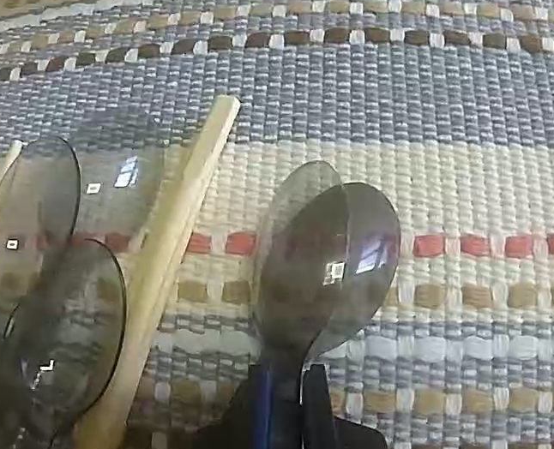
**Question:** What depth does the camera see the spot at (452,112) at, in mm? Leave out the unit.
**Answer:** 150

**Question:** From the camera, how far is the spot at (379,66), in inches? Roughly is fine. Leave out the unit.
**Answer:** 6

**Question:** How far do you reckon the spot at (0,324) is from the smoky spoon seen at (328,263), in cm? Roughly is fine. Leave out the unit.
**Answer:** 10

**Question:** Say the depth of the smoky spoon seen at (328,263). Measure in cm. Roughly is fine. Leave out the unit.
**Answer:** 14

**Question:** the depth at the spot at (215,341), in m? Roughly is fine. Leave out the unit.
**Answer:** 0.14

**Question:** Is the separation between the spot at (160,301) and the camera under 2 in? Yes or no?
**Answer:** No.

